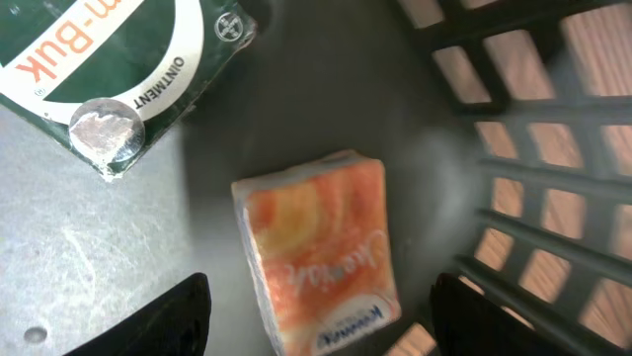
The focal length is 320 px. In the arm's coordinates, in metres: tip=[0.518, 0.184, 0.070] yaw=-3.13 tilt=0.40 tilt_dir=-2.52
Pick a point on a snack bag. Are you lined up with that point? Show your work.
Snack bag: pixel (310, 208)
Where the gripper would land: (296, 260)
Error right in the image: about 0.006 m
Error up in the image: about 0.019 m
Image right, in the arm's axes = (cos(yaw), sin(yaw)) = (cos(-3.13), sin(-3.13)) = (-1.000, -0.012)
Image up, in the arm's axes = (-sin(yaw), cos(yaw)) = (0.012, -1.000)
Move = error right * image right + error up * image up = 0.006 * (-1.000, -0.012) + 0.019 * (0.012, -1.000) = (-0.006, -0.019) m
New position = tip + move = (0.518, 0.184) + (-0.006, -0.019) = (0.512, 0.165) m
Distance to move = sqrt((-0.006)^2 + (-0.019)^2) = 0.01992 m
Lined up (within 0.02 m)? 0.01992 < 0.02, so yes
